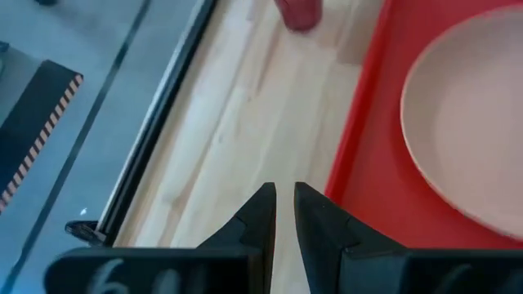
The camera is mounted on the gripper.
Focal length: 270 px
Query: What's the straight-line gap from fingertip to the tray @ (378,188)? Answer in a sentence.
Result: The tray @ (378,188) lies roughly 248 millimetres from the fingertips.
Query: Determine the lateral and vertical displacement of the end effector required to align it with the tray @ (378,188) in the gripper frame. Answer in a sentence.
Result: To line the gripper up with the tray @ (378,188) in its own frame, it should move 129 millimetres right and 98 millimetres down.
